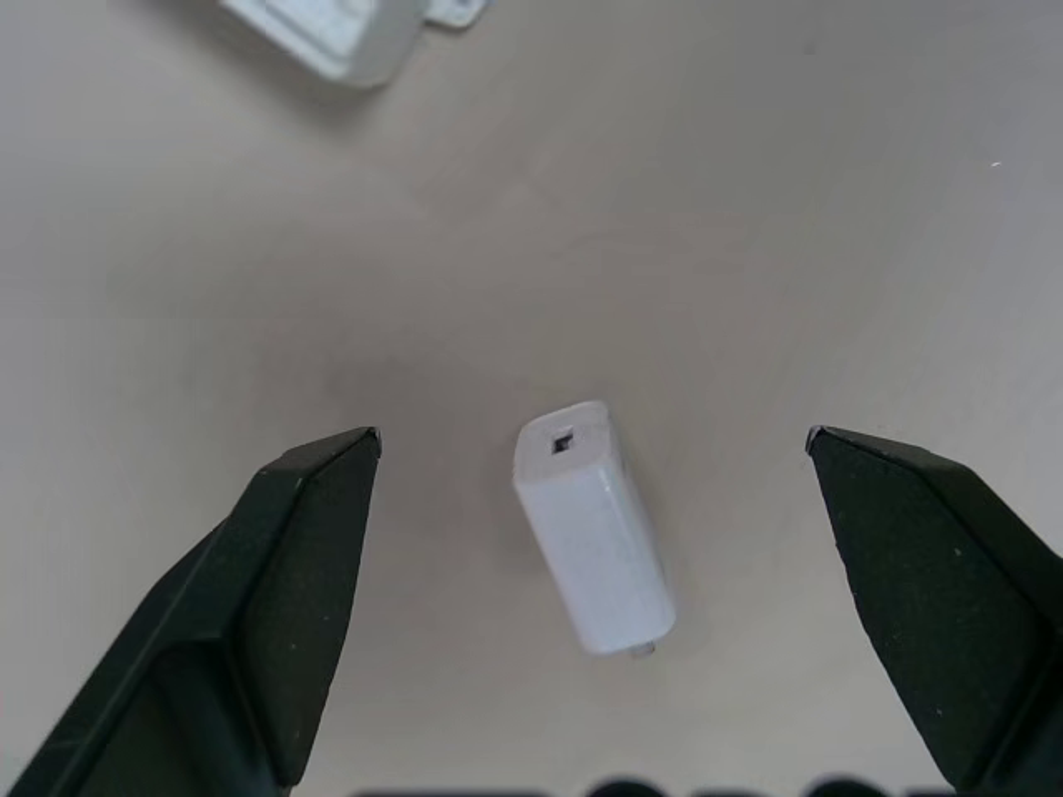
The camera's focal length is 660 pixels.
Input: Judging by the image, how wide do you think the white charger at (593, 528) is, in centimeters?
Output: That'd be about 2.3 centimeters.
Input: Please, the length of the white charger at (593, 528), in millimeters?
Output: Around 56 millimeters, longest side.
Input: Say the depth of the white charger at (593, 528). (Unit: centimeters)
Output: Around 13.4 centimeters.
